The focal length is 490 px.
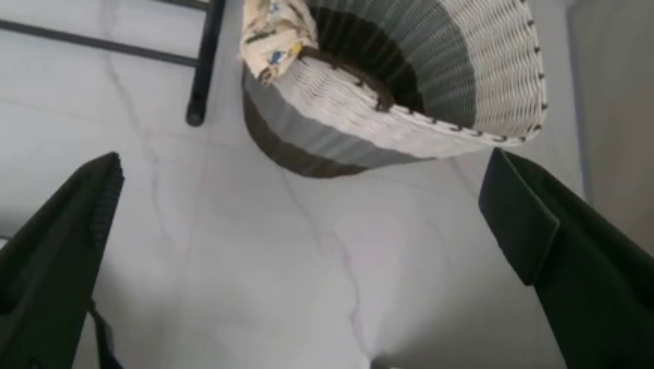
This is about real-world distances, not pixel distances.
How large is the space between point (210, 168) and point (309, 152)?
0.237 m

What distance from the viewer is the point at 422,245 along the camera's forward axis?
1149mm

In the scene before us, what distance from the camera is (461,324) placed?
1.131 meters

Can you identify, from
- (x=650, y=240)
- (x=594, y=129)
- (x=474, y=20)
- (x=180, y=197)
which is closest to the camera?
(x=474, y=20)

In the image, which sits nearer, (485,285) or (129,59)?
(129,59)

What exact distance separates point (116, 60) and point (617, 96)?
47.42 inches

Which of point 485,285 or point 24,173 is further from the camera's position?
point 485,285

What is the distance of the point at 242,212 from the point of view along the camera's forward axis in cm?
102.5

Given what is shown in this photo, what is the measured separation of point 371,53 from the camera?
1075 millimetres

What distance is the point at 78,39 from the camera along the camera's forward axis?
3.194ft

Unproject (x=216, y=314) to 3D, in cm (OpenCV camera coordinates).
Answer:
(-22.4, 26.2, 96.3)

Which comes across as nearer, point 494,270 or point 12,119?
point 12,119

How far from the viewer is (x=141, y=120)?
3.247 feet

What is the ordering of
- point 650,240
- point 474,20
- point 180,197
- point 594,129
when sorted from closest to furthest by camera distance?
point 474,20 < point 180,197 < point 650,240 < point 594,129

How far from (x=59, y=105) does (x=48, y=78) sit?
2.51 inches

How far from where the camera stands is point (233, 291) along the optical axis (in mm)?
983

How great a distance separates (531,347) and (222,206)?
2.550 feet

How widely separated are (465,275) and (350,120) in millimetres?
594

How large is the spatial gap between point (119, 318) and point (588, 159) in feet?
3.926

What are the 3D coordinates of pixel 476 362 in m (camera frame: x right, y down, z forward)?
(0.324, 0.393, 1.122)

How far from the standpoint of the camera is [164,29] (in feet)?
3.440

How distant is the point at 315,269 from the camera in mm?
1053

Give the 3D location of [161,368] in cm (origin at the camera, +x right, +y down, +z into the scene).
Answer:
(-32.2, 35.6, 90.9)
